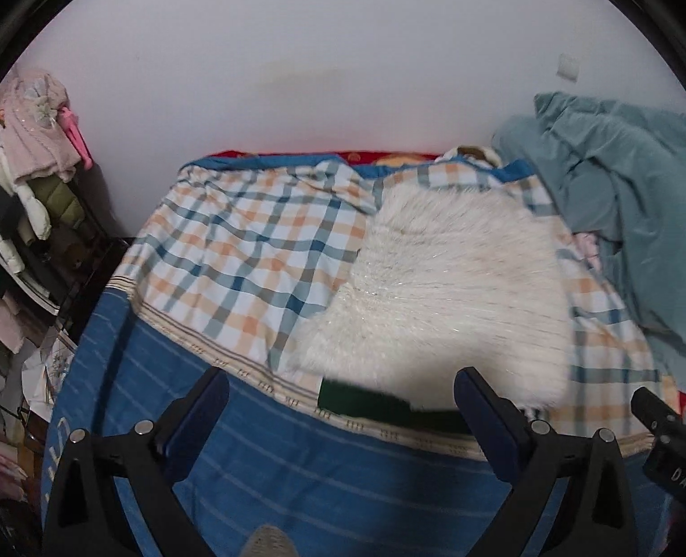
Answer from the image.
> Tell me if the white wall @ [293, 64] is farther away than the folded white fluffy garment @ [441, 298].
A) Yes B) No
A)
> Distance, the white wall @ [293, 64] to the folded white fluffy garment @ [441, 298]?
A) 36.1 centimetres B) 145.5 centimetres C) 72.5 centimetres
C)
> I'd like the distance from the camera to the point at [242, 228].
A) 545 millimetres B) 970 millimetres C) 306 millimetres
A)
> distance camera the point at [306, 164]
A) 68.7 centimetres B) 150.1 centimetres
A)
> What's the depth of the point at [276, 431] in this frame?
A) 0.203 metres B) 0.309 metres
B)
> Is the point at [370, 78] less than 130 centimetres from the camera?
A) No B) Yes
B)
